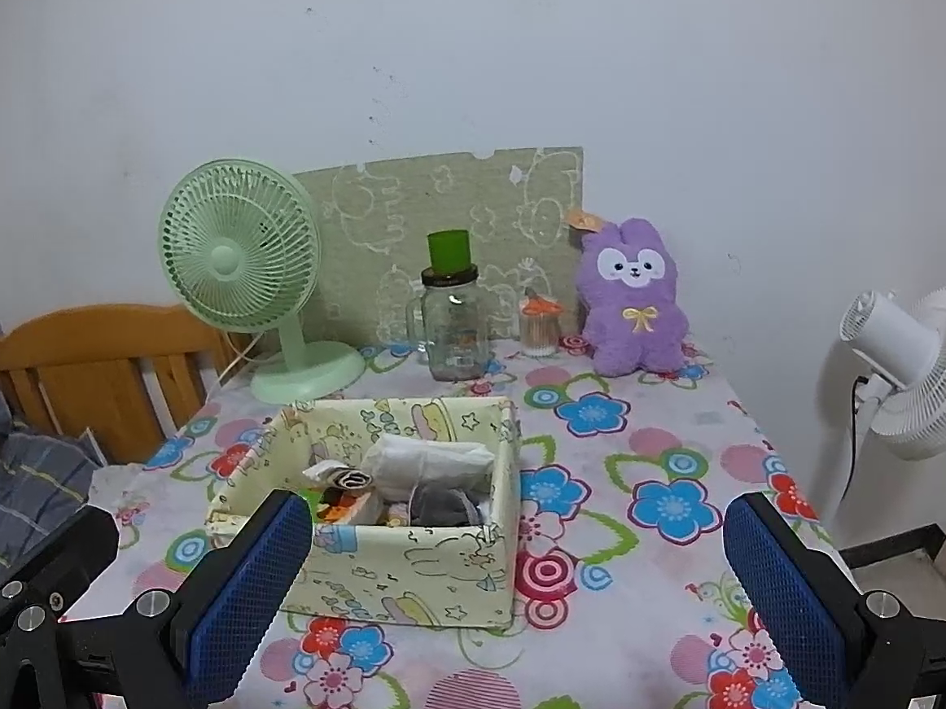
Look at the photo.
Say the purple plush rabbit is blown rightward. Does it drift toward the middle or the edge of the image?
the edge
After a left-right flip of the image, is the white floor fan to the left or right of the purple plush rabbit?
left
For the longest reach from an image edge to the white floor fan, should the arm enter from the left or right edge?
left
